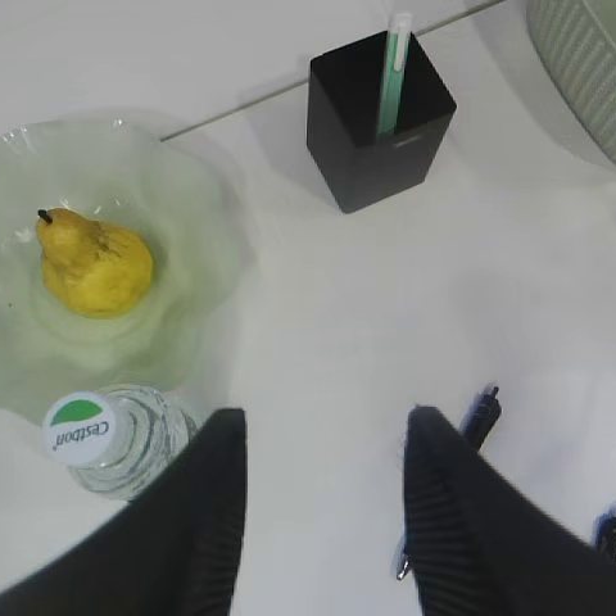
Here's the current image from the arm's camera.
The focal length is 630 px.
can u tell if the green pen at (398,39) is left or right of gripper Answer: right
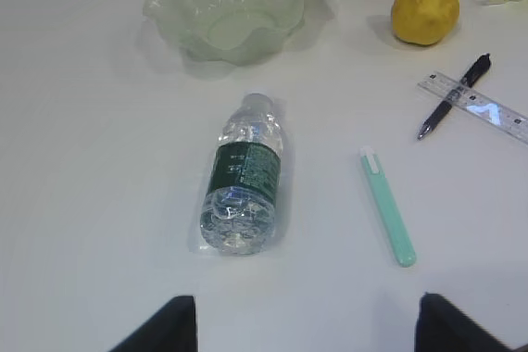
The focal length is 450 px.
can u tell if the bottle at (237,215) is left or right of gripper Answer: left
